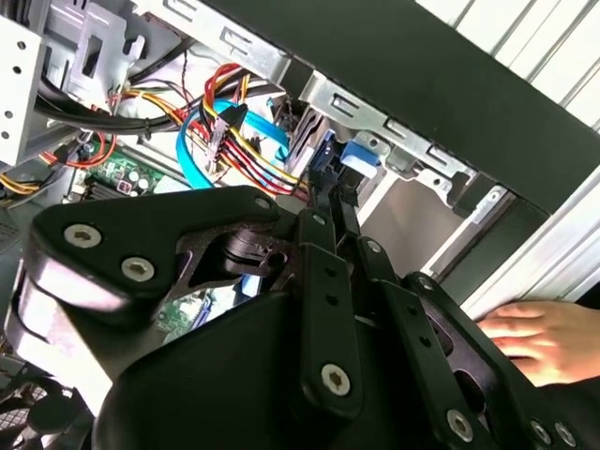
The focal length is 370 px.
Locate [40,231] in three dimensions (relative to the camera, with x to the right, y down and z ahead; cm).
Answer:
(-4.7, 0.1, 6.6)

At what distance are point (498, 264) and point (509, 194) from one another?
0.114 feet

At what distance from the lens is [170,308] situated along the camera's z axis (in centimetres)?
39.7

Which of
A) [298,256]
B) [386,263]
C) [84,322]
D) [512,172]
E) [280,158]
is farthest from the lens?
[280,158]

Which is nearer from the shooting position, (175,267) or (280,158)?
(175,267)

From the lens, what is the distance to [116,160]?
0.318 metres

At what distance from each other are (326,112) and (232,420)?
11.9 centimetres

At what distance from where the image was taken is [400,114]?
0.465ft

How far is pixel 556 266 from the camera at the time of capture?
1.269ft

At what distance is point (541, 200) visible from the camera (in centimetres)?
15.8

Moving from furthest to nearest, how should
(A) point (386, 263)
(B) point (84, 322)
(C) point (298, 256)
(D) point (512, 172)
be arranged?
(D) point (512, 172)
(A) point (386, 263)
(C) point (298, 256)
(B) point (84, 322)

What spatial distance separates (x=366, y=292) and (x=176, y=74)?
262 mm

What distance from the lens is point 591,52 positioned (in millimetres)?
291

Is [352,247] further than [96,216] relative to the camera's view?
Yes

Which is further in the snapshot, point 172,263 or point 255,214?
point 255,214

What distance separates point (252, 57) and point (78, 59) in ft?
0.548

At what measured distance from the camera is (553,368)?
15.42 inches

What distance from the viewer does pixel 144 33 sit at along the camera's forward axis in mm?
283

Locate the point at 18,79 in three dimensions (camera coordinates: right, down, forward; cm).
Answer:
(-11.3, -5.8, 14.8)

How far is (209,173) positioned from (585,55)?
0.318 metres

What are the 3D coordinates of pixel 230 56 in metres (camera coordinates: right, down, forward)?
(-0.025, -0.062, 0.137)

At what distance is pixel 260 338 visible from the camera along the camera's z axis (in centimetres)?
7.4

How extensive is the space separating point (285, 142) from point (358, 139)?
2.79 inches
